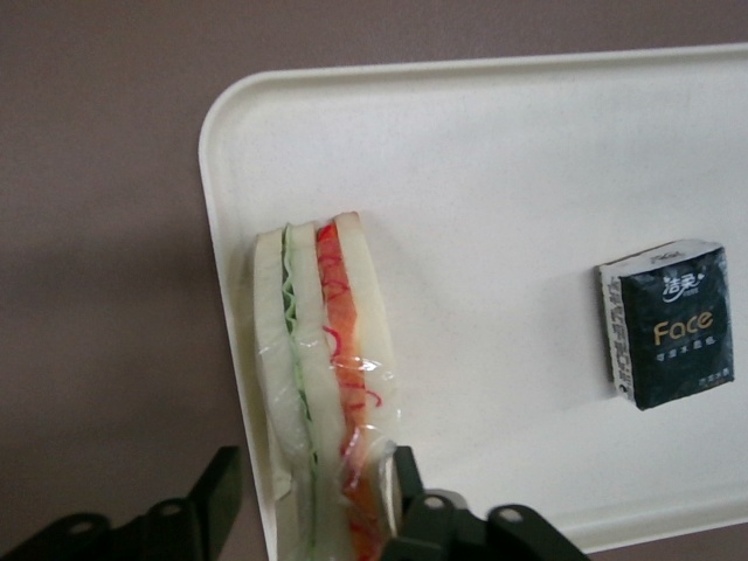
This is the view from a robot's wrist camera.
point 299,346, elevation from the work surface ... 61 millimetres.
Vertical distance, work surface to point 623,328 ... 18 millimetres.
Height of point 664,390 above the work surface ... 27 millimetres.
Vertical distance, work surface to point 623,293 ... 21 millimetres.
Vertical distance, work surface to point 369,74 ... 0 millimetres.
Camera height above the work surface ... 215 millimetres.
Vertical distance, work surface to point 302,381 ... 67 millimetres.
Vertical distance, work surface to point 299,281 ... 40 millimetres.
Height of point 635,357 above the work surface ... 23 millimetres.
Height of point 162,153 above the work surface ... 0 millimetres.
